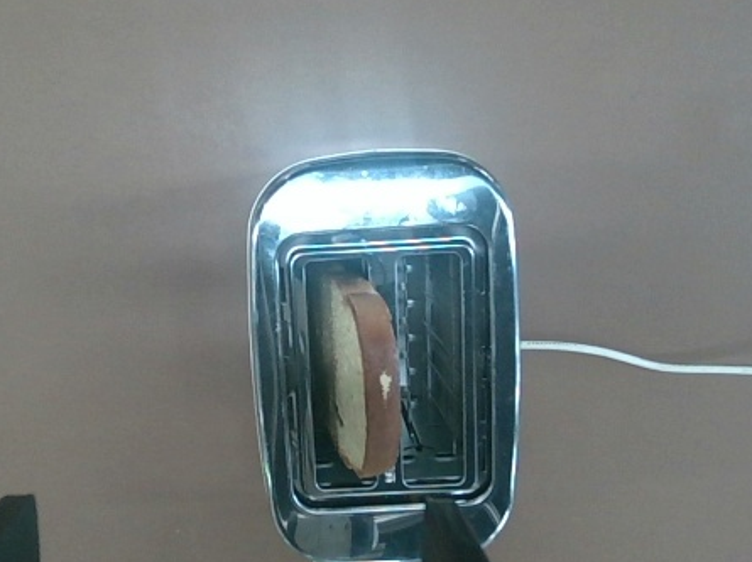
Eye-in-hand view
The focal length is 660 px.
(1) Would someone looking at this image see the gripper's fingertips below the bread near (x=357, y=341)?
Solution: Yes.
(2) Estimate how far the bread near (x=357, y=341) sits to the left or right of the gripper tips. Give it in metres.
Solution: The left/right gap between the gripper fingers and the bread near (x=357, y=341) measures 0.051 m right.
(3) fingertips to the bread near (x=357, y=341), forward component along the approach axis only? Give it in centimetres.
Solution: The remaining forward travel before the fingers are even with the bread near (x=357, y=341) is 17.0 cm.
